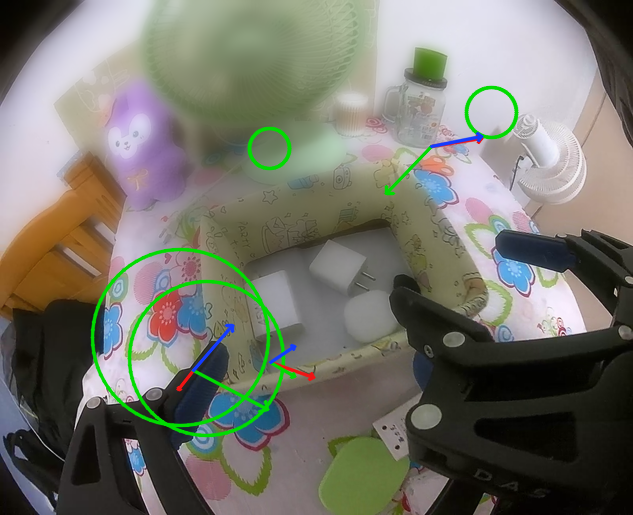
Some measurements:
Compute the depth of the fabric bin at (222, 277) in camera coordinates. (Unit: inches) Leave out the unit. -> 7.2
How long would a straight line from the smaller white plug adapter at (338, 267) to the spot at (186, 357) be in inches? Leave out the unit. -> 7.6
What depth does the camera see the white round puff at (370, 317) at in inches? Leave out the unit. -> 8.4
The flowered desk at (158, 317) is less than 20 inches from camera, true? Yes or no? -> yes
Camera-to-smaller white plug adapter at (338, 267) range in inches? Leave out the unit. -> 9.2
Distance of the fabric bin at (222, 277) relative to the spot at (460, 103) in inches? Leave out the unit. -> 26.5
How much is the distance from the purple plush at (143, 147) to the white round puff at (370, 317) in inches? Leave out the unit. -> 15.2
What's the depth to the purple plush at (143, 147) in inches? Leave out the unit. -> 9.9
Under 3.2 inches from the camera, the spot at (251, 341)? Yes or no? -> no
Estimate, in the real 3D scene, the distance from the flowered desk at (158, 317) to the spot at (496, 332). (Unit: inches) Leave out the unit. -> 16.0
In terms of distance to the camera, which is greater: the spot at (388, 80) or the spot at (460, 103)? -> spot at (460, 103)
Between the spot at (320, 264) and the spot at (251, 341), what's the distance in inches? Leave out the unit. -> 3.9
